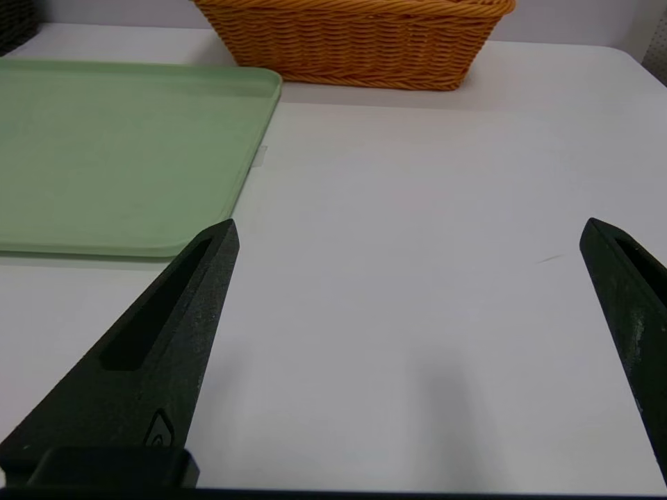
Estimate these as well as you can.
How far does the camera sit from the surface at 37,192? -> I'd estimate 31.9 cm.
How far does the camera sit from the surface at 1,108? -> I'd estimate 41.3 cm.
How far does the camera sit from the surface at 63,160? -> I'd estimate 35.0 cm.
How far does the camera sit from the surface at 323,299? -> I'd estimate 24.7 cm.
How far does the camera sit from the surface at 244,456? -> I'd estimate 18.6 cm.
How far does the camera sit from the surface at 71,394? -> I'd estimate 7.0 cm.
